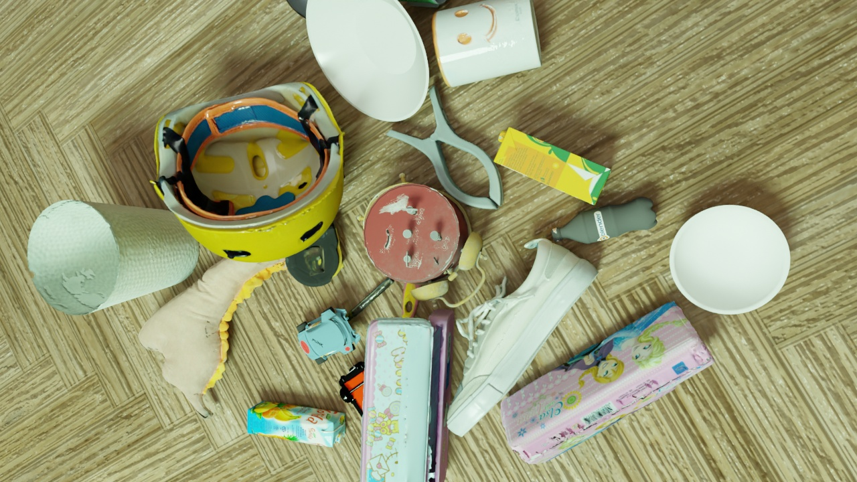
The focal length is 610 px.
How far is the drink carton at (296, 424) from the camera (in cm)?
79.0
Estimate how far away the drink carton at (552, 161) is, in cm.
67.2
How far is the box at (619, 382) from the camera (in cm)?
66.9
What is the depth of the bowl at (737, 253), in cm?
63.6
